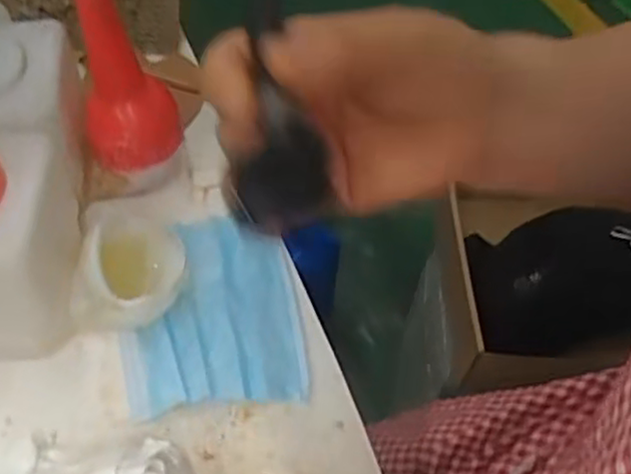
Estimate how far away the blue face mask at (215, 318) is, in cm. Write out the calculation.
Opposite edges: (215, 218), (215, 401)
Physical span ~ 12.6 cm
Span in the image = 401 - 218 = 183 px
Focal length ~ 700 px
Distance = focal length * physical span / span in the image = 700 * 12.6 / 183 = 48.2 cm
